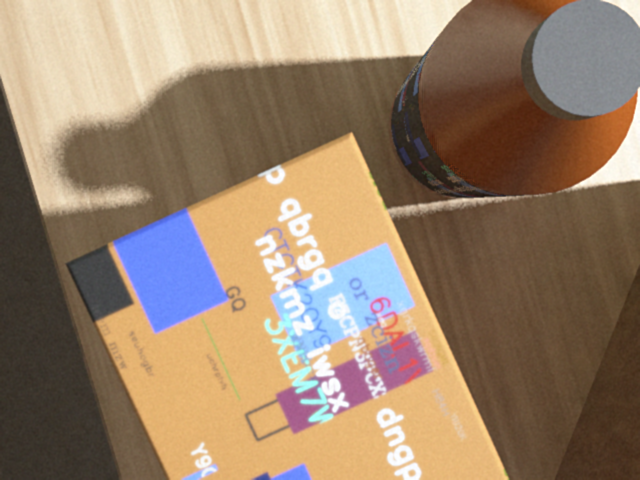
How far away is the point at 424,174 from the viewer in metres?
0.386

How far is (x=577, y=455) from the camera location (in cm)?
43.0

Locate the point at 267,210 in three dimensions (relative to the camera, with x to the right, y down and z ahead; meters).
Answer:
(-0.009, -0.005, 0.153)

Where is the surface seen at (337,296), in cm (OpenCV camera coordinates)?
(0.3, 1.0, 15.4)

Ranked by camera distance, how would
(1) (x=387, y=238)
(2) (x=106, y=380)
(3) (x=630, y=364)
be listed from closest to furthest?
(1) (x=387, y=238)
(3) (x=630, y=364)
(2) (x=106, y=380)

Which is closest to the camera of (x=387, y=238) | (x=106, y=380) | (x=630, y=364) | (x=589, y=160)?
(x=387, y=238)

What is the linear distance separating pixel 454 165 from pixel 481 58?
4.3 cm

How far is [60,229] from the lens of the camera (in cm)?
44.0

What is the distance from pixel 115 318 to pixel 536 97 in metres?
0.140

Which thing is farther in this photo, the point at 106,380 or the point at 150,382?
the point at 106,380

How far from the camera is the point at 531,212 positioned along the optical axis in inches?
17.41

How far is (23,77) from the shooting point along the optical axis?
1.434ft

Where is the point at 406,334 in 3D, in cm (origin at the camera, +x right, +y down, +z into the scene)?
(1.5, 1.6, 15.4)

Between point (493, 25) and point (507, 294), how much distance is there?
0.194 metres

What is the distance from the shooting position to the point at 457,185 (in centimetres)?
34.7

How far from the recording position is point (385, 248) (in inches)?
6.05

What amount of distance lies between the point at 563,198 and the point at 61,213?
24.2 cm

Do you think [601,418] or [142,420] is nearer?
[142,420]

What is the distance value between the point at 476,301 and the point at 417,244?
0.040 meters

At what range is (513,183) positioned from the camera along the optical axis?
29.4 centimetres

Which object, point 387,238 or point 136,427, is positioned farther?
point 136,427

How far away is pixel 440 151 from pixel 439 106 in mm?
21

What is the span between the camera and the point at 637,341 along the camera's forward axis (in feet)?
1.350
